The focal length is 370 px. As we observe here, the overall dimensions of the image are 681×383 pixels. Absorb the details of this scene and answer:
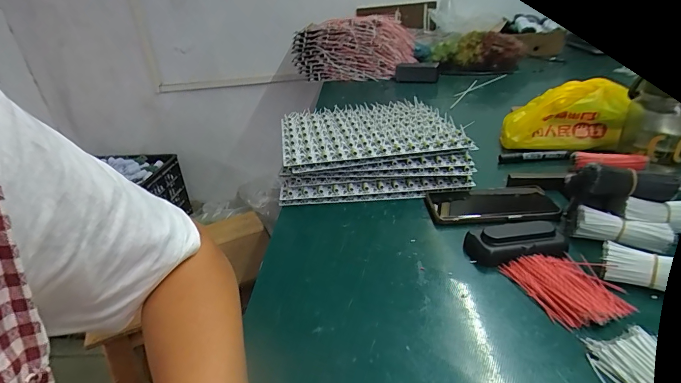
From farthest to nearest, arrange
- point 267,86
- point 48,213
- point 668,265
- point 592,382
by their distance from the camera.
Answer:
point 267,86 > point 668,265 > point 592,382 > point 48,213

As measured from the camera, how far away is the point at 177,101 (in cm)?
160.2

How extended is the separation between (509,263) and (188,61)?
4.938 feet

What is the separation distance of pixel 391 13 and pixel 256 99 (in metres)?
0.62

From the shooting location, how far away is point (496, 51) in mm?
1092

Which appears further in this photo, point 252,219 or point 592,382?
point 252,219

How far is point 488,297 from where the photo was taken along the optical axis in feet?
1.21

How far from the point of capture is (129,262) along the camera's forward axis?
0.26m

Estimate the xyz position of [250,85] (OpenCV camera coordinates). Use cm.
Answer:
(-36.5, -43.0, 149.2)

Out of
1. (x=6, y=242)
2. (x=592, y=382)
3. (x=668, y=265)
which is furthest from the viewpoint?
(x=668, y=265)

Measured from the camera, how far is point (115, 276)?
0.26 metres

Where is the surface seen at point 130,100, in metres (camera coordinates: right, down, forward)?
(-0.906, -0.391, 1.591)

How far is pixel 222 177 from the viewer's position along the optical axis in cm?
171.7

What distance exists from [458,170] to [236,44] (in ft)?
3.84

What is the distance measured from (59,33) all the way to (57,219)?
1.67 metres

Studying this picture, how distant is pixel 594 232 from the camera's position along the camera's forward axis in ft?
1.38

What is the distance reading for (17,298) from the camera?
0.535 ft

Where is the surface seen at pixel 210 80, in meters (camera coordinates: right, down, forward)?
(-0.546, -0.466, 1.551)

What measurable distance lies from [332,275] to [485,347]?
167 millimetres

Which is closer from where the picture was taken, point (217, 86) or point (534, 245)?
point (534, 245)

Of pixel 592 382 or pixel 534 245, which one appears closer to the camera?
pixel 592 382

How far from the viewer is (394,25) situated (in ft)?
3.99

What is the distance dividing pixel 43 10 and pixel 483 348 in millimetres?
1838
